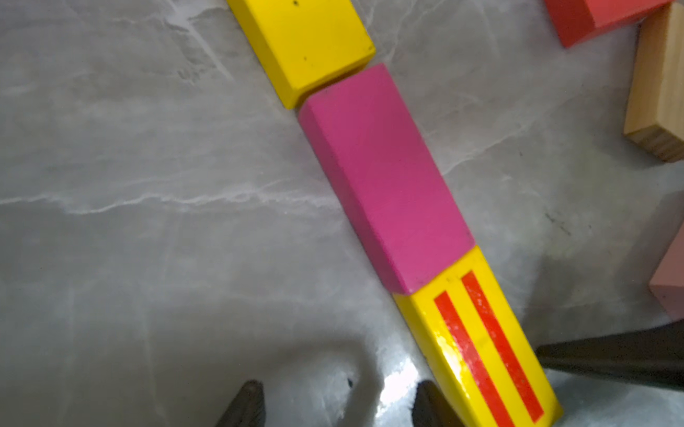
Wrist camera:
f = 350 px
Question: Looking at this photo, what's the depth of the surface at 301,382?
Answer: around 10.4 cm

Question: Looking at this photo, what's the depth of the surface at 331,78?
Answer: around 10.4 cm

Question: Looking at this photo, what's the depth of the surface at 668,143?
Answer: around 14.9 cm

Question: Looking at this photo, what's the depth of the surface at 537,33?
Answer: around 14.7 cm

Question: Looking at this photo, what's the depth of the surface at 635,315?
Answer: around 14.5 cm

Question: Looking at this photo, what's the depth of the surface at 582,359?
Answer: around 11.0 cm

